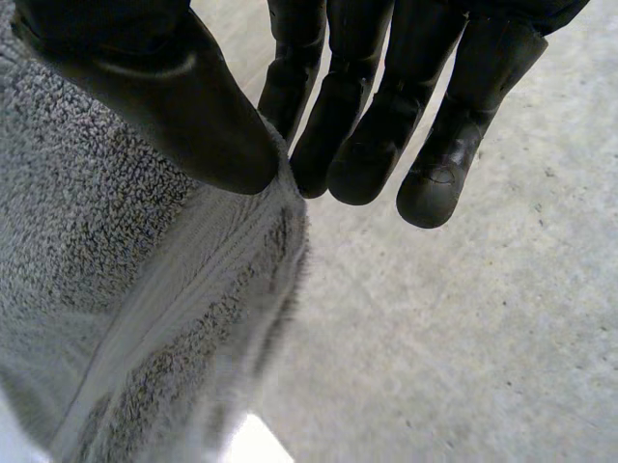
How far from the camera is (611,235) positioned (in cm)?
57.2

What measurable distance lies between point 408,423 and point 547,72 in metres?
0.602

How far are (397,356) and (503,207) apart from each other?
0.959ft

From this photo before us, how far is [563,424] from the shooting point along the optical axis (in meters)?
0.571

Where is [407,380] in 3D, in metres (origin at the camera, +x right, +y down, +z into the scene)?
(0.168, 0.250, 0.621)

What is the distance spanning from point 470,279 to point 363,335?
19.5 centimetres

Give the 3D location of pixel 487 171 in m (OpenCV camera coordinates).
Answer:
(0.288, -0.091, 0.600)

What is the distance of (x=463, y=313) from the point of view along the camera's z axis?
1.983 ft

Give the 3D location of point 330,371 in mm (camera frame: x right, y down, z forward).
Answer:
(43, 246, 651)

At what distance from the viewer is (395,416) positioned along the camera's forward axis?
62.8 centimetres

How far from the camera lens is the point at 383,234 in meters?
0.631

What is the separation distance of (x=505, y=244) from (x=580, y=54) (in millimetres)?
311

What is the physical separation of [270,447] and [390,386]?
0.237 meters

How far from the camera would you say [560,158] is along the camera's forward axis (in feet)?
1.901

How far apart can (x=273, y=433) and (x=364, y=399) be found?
18.2cm

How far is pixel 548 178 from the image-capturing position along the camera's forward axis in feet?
1.912

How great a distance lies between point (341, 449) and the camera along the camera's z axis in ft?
2.163

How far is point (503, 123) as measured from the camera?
1.956ft
